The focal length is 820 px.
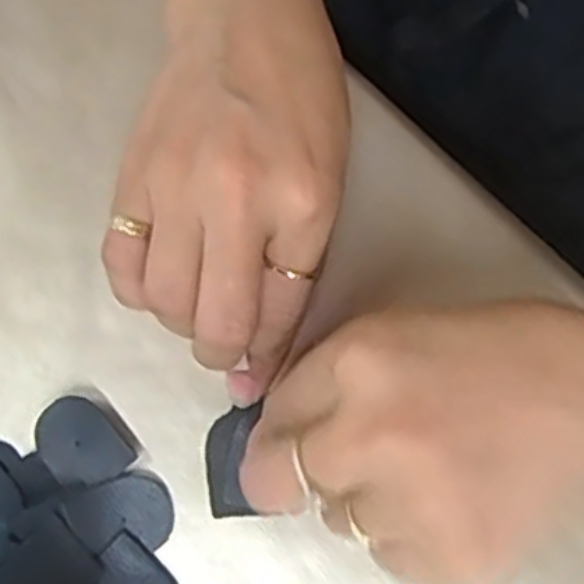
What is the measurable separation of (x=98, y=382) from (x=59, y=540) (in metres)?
0.054

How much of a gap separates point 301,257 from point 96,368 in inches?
3.60

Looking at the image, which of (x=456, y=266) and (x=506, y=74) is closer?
(x=456, y=266)

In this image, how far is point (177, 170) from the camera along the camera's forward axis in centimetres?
25.4

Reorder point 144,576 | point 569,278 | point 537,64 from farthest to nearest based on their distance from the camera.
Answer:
point 537,64 > point 569,278 > point 144,576

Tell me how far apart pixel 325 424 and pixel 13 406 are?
0.126 m

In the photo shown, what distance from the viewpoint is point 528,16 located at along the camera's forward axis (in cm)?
38.9

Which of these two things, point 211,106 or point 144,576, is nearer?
point 211,106

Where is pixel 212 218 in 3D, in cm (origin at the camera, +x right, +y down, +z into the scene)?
(-2.4, -2.3, 24.9)

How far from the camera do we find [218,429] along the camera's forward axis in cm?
29.7

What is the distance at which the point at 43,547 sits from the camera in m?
0.272

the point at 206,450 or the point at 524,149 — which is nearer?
the point at 206,450

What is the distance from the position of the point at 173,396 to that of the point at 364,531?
89 millimetres

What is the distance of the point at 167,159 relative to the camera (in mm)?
257

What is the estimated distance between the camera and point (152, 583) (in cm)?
28.6

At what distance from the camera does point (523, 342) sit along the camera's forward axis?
0.780ft

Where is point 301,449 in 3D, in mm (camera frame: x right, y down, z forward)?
(2, 43, 234)

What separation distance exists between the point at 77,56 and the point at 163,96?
7.4 cm

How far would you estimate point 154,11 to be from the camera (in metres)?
0.319

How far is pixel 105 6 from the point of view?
0.322m

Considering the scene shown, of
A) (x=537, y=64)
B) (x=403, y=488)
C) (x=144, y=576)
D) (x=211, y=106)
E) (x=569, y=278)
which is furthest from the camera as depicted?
(x=537, y=64)

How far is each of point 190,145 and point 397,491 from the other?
0.380ft

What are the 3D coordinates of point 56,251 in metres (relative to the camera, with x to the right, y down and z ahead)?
(-0.090, -0.015, 0.306)
